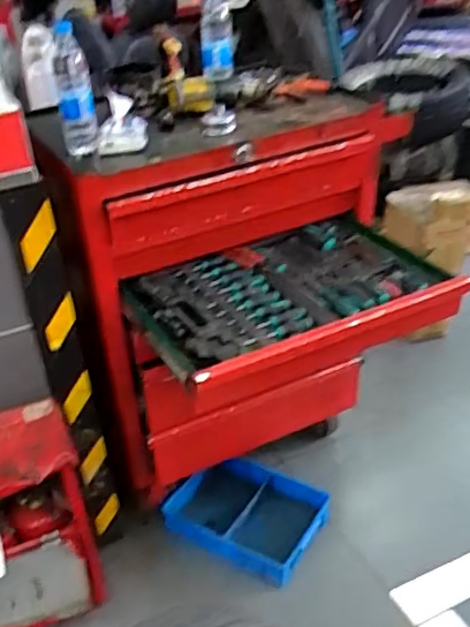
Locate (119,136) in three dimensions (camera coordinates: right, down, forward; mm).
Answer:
(-221, -332, 1266)

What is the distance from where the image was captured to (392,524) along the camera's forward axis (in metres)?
1.664

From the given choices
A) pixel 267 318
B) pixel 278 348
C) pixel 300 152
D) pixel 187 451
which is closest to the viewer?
pixel 278 348

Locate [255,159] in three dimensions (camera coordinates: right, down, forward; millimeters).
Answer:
(37, -293, 1299)

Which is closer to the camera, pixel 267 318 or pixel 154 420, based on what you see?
pixel 267 318

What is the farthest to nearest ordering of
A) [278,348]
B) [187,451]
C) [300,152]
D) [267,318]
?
[187,451], [300,152], [267,318], [278,348]

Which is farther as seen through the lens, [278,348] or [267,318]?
[267,318]

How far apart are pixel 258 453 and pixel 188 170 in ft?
3.145

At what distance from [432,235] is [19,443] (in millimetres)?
1565

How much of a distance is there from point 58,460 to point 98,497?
42.5cm

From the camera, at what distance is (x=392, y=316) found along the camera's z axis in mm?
1216

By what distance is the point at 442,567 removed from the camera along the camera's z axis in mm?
1539

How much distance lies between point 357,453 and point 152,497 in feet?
2.015

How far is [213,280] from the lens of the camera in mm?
1349

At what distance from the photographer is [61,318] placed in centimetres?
123.5

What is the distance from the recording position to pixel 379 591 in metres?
1.499

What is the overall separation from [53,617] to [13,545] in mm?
196

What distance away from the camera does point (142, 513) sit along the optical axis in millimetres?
1706

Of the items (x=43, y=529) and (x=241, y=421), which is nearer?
(x=43, y=529)

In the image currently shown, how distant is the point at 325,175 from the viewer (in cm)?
141.7

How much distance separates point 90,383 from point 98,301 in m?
0.176

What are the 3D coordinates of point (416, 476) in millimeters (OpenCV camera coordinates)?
(507, 457, 1811)

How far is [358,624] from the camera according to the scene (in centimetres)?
146.5
